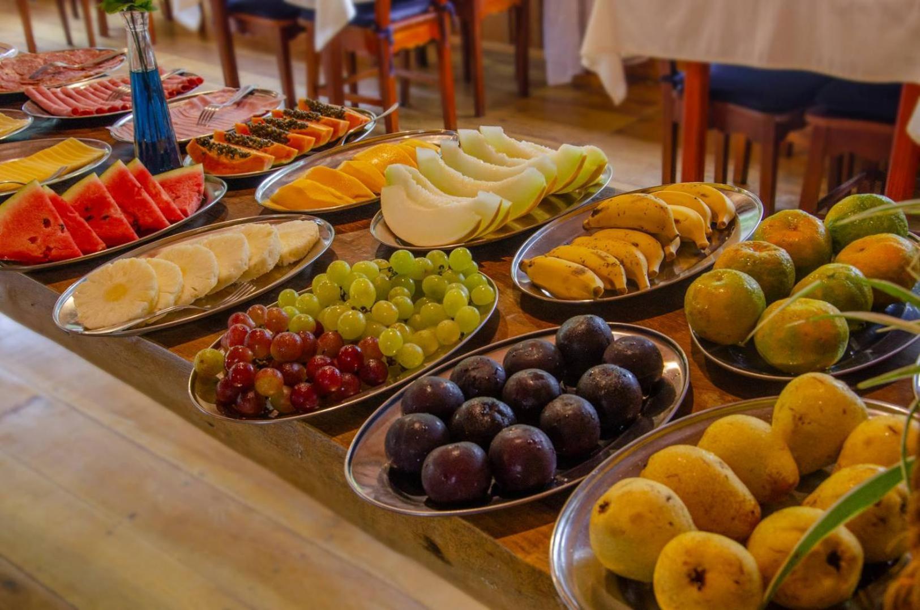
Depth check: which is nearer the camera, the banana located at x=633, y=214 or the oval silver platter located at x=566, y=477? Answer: Looks like the oval silver platter.
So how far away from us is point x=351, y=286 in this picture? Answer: 152.1 centimeters from the camera.
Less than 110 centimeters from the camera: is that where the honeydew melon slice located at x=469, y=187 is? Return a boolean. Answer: False
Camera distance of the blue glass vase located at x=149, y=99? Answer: Maybe 192.6 centimeters.
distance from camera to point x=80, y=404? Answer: Somewhere near 263.3 centimeters.
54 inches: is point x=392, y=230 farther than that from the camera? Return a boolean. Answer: True
